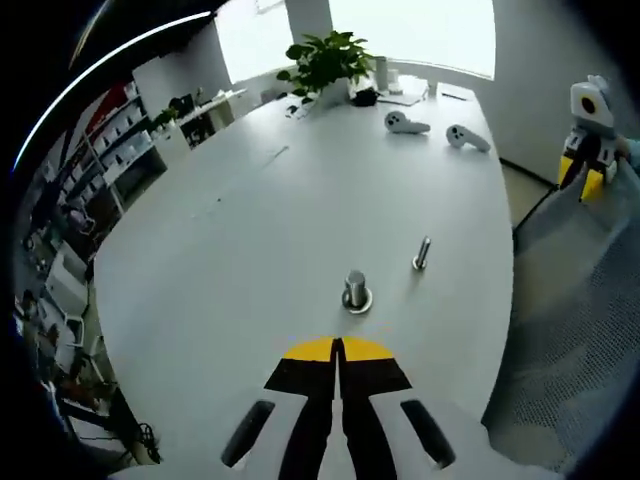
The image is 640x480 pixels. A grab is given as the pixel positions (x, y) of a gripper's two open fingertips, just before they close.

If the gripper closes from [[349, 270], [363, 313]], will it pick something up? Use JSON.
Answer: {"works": true}

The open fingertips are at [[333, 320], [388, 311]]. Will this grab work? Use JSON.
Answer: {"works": false, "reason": "misses"}

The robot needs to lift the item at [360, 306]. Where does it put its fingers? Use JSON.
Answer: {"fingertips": [[354, 268], [358, 316]]}

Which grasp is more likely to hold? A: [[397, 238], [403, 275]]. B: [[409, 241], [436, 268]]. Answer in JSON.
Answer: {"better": "B", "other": "misses"}

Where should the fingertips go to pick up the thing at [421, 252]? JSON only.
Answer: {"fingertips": [[417, 237], [425, 274]]}

